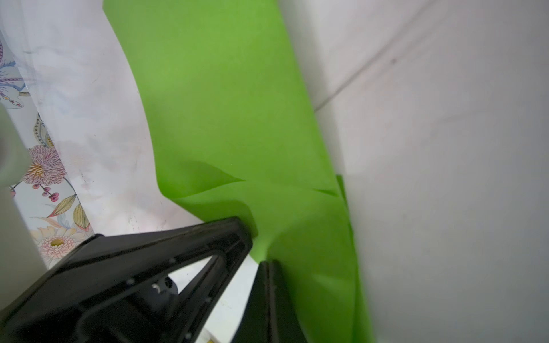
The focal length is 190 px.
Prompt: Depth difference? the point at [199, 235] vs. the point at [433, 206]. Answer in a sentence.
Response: From the camera, the point at [199, 235] is more distant than the point at [433, 206] by 3.7 cm.

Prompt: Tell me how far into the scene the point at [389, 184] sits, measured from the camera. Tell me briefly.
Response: The depth of the point at [389, 184] is 5.3 cm.

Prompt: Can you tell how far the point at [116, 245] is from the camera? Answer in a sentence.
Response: From the viewpoint of this photo, the point at [116, 245] is 8.9 cm away.

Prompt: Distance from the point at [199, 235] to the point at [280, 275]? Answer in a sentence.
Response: The segment joining the point at [280, 275] and the point at [199, 235] has a length of 3.9 cm.

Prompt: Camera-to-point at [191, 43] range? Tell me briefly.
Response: The point at [191, 43] sits 7.4 cm from the camera.

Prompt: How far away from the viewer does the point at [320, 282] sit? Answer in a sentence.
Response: The camera is separated from the point at [320, 282] by 7.7 cm.

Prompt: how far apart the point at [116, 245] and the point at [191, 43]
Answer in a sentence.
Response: Going straight from the point at [116, 245] to the point at [191, 43] covers 9.1 cm.

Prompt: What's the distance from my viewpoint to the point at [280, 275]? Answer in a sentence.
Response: By my estimate, the point at [280, 275] is 8.0 cm from the camera.

